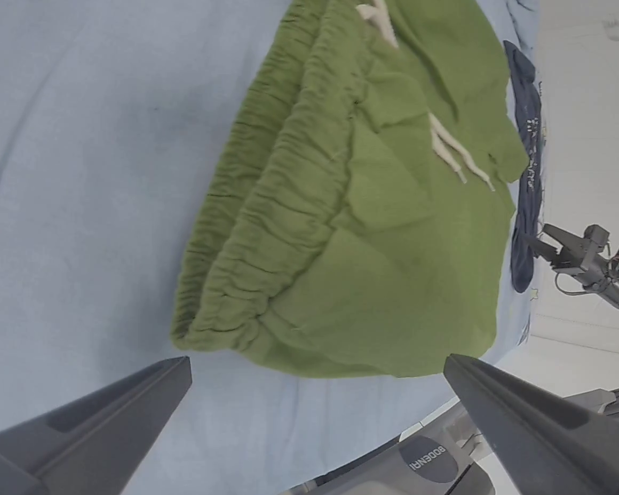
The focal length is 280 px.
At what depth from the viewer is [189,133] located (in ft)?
0.323

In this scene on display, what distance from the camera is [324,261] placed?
0.100m

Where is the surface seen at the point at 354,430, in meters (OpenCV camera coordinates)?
(0.033, 0.142, 0.191)

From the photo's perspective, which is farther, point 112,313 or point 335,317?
point 335,317

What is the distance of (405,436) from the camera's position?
0.967 feet

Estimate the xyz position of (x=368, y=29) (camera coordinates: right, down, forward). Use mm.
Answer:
(28, -104, 108)

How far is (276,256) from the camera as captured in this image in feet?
0.304

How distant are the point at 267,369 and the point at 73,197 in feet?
0.371

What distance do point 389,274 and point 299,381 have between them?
8.2 cm

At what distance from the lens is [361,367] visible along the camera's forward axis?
15.6 centimetres

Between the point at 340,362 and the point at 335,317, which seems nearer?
the point at 335,317

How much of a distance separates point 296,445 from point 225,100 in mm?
193

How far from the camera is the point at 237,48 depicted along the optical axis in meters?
0.104

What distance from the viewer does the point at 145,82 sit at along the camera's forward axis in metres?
0.084

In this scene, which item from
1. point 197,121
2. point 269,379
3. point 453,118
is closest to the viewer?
point 197,121

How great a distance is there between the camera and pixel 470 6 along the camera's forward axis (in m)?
0.205

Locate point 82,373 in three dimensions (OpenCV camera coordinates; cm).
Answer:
(-8.3, 4.7, 7.9)

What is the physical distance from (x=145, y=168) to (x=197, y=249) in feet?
0.119

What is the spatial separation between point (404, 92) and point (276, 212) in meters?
0.095

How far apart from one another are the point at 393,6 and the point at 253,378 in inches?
9.21

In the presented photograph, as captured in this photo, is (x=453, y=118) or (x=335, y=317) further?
(x=453, y=118)

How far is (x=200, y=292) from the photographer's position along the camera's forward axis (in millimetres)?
92

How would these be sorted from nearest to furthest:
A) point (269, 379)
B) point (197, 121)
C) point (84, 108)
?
point (84, 108) < point (197, 121) < point (269, 379)
